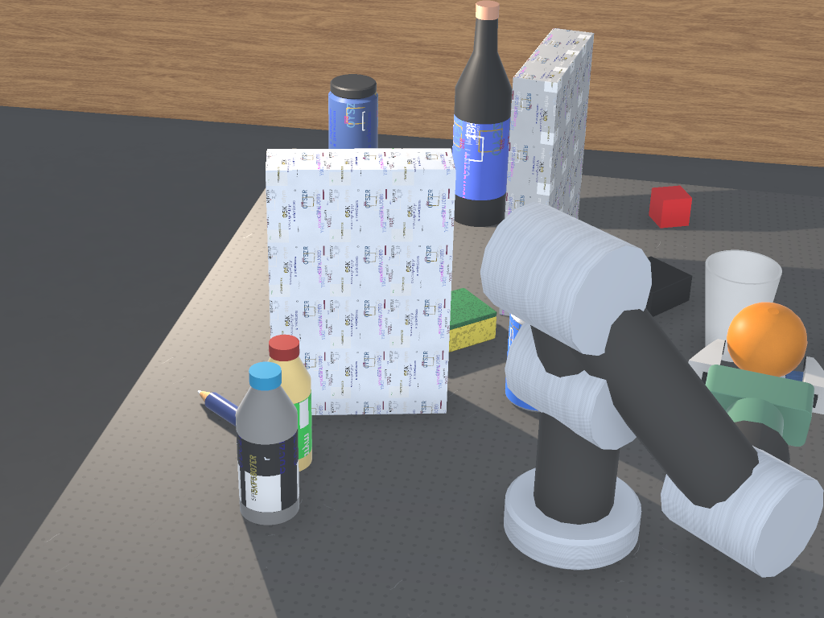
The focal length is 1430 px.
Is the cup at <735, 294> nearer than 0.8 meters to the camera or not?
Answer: No.
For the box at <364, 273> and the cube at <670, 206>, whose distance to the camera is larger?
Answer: cube
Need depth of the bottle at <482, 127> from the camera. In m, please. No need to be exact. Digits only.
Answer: 1.9
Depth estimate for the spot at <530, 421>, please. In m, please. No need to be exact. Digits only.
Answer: 1.5
